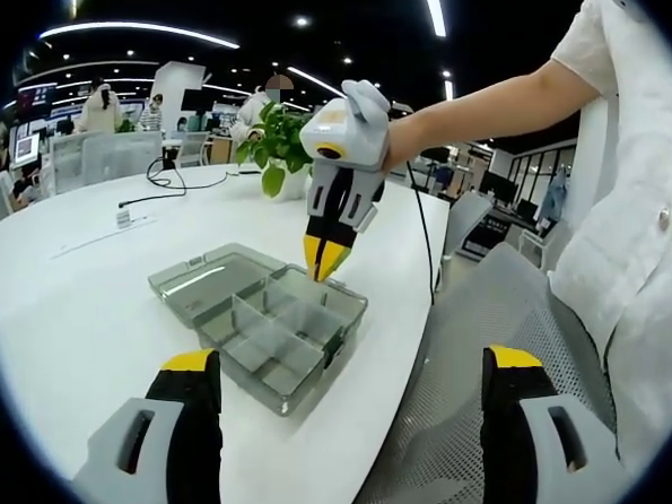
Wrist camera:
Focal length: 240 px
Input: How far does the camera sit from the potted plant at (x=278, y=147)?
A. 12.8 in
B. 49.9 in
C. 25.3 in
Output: C
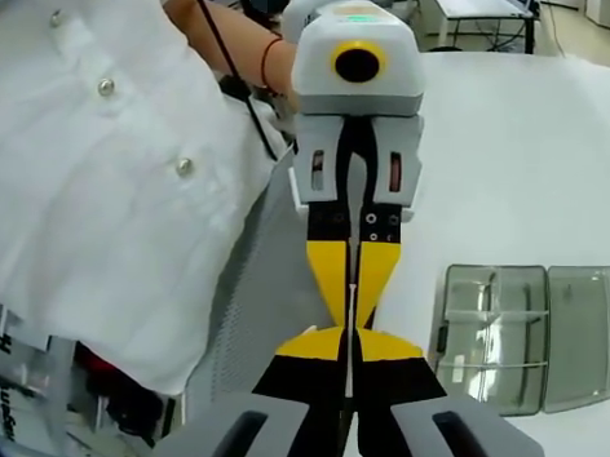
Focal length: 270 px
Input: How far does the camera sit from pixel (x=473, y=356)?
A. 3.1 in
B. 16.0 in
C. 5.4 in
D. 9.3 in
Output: D
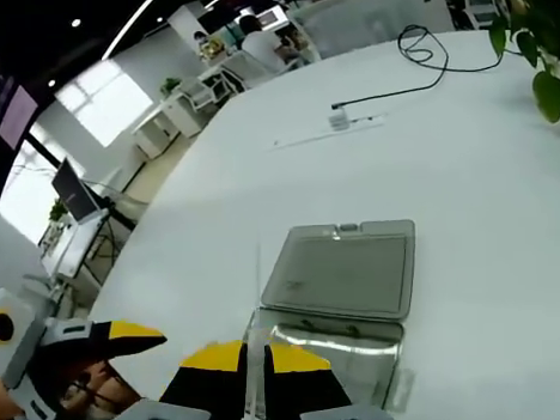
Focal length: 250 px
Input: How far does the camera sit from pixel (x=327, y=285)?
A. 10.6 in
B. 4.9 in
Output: A
